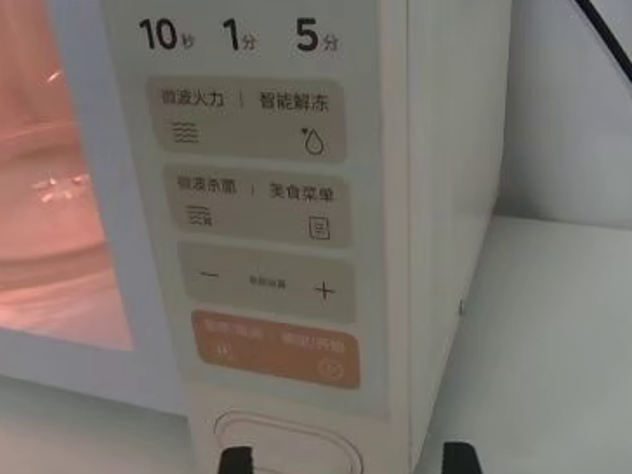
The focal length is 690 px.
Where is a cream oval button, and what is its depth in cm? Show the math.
Pixel: (285, 450)
Edge pixels: (215, 432), (361, 465)
Size in pixels = √((361 − 215)² + (465 − 432)²) = 150 px
Actual size ≈ 5.7 cm
Depth = focal length × actual size ÷ size in pixels = 690 × 5.7 ÷ 150 = 26.2 cm
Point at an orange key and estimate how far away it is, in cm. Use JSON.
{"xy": [276, 349], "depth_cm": 22.6}
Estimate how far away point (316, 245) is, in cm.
20.1
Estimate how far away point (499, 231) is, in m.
0.47
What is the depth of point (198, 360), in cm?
24.3
